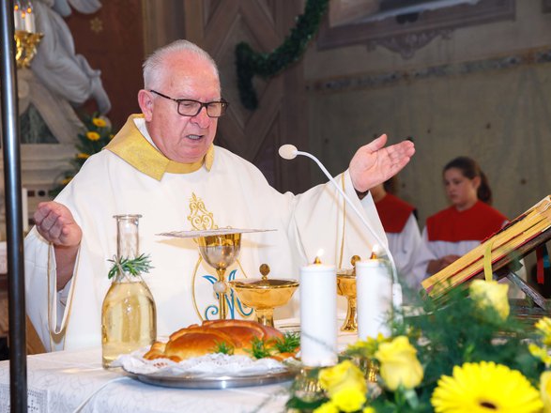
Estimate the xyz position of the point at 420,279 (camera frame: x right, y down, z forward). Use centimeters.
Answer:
(130, 65, 790)

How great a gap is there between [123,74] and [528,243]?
7.04 m

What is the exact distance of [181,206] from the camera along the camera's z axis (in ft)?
11.2

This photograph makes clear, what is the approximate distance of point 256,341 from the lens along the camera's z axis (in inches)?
74.5

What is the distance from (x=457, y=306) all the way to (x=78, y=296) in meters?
1.92

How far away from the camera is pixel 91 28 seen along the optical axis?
27.9 ft

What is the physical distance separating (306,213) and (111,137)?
4585mm

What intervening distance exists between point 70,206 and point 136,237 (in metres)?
1.14

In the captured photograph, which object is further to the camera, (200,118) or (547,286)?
(547,286)

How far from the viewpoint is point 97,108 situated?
8446 millimetres

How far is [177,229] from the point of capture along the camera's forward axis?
11.0ft

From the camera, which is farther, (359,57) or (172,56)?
(359,57)

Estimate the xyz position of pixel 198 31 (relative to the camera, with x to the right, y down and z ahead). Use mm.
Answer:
(-865, -1967, 9875)

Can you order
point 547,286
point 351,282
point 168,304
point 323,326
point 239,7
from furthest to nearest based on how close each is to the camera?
1. point 239,7
2. point 547,286
3. point 168,304
4. point 351,282
5. point 323,326

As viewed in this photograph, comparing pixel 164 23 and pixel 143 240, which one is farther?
pixel 164 23

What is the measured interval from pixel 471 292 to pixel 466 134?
9.19 meters

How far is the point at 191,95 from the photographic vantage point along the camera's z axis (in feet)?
10.9

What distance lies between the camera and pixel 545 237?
2.30m

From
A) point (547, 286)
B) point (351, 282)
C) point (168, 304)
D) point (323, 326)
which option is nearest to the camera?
point (323, 326)

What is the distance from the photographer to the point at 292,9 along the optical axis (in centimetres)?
1114

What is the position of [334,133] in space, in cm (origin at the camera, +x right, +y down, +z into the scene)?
(76, -93, 1130)

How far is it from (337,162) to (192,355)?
9533mm

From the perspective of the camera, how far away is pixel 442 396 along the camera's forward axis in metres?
1.10
